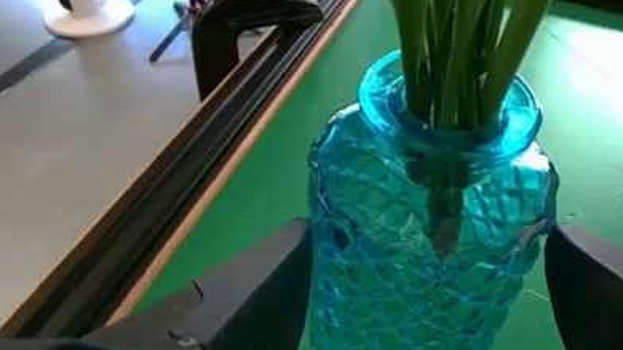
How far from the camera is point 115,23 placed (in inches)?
80.41

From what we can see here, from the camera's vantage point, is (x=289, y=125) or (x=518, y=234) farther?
(x=289, y=125)

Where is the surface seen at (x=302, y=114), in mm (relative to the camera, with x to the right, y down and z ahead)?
(-4, -35, 303)

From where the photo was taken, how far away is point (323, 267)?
4.51 inches

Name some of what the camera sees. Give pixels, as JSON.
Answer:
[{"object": "blue glass vase", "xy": [428, 253]}]

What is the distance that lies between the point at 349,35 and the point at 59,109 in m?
1.585

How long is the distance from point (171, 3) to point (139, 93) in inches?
23.48

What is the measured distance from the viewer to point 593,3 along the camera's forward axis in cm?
39.9

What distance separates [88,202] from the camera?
1443mm

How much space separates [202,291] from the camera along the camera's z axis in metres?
0.073

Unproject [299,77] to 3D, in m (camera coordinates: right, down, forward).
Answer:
(-0.006, -0.061, 0.324)

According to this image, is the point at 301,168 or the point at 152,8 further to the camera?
the point at 152,8

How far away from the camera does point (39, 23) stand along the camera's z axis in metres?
2.092

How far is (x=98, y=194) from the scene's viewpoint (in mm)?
1465

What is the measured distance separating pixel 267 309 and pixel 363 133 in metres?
0.041

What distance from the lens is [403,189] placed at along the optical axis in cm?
9.7

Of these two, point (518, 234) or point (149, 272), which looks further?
point (149, 272)

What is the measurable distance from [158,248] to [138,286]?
18mm
